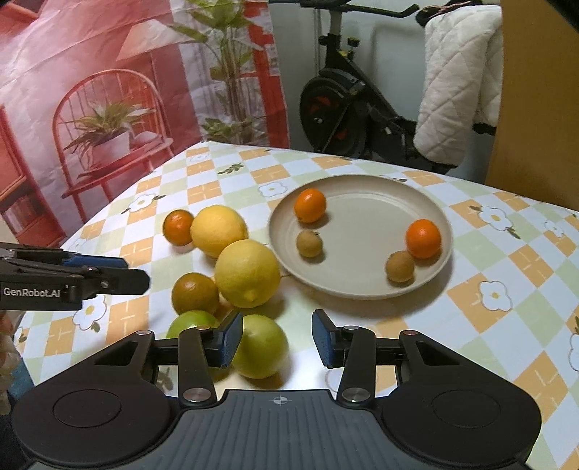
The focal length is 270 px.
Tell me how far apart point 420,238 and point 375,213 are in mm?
86

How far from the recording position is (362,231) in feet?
0.94

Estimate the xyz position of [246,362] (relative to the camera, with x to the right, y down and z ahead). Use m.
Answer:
(-0.021, 0.074, 0.172)

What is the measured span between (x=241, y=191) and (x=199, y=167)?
157mm

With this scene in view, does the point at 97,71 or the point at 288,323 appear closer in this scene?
the point at 288,323

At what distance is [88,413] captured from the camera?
0.04 metres

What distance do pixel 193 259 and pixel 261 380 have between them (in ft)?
0.55

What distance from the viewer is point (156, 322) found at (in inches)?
9.52

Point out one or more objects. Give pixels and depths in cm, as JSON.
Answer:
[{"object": "bench", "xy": [506, 260], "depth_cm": 22.3}]

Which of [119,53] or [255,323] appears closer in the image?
[255,323]

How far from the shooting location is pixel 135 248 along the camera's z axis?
1.107 ft

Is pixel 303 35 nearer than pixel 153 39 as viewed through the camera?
No

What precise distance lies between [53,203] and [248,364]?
0.98 metres

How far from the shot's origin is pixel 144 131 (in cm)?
80.7

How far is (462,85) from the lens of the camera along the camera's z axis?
17.93 inches

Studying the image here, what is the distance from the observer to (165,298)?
26.4cm

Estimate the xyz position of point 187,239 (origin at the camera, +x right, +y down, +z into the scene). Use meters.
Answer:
(-0.107, -0.016, 0.309)

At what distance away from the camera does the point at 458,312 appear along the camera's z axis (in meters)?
0.20
